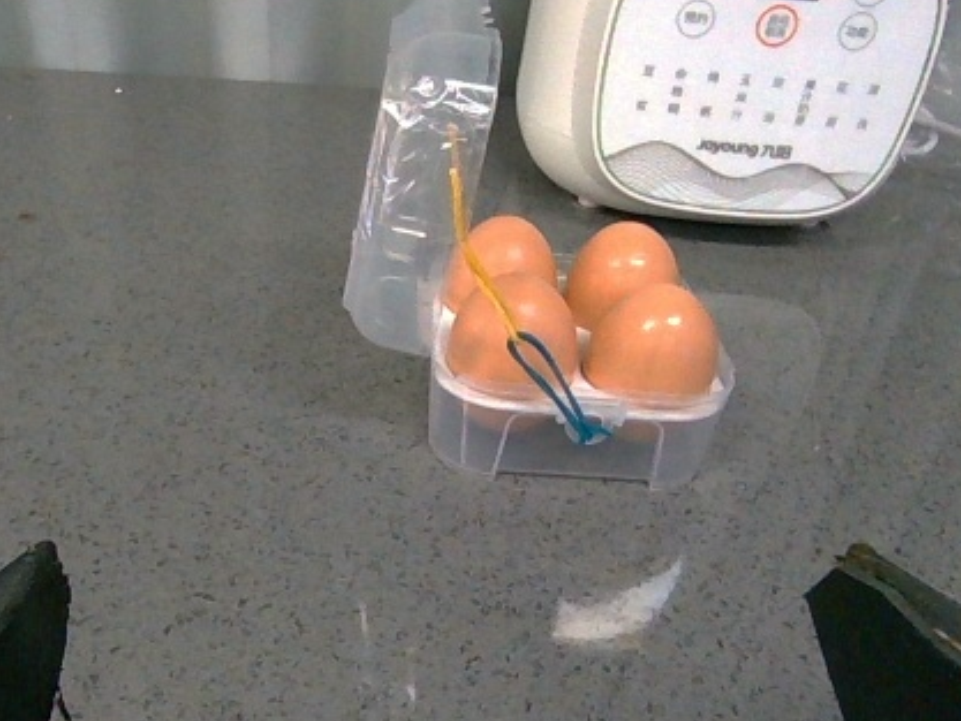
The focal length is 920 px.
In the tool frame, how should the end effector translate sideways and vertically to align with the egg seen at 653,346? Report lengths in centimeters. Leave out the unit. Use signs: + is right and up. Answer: [8.4, -6.5]
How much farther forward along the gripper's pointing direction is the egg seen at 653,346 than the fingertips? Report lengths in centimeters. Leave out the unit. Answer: 17.9
